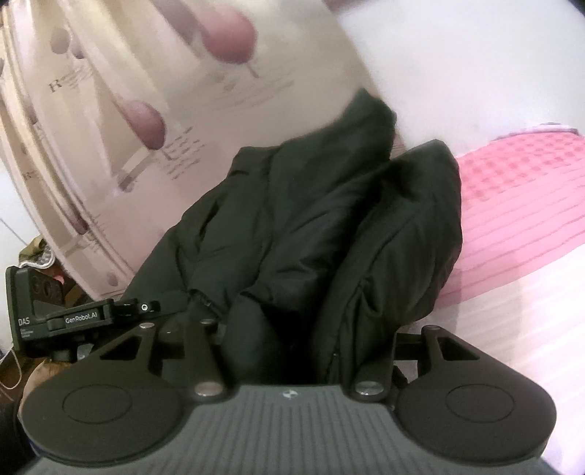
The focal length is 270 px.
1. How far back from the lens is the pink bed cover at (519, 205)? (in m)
0.236 metres
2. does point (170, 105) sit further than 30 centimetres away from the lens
yes
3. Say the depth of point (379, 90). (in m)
0.415 metres
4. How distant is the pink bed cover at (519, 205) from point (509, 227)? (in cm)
4.4 centimetres
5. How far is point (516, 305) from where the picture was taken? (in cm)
16.4 centimetres
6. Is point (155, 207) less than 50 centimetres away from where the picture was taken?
no
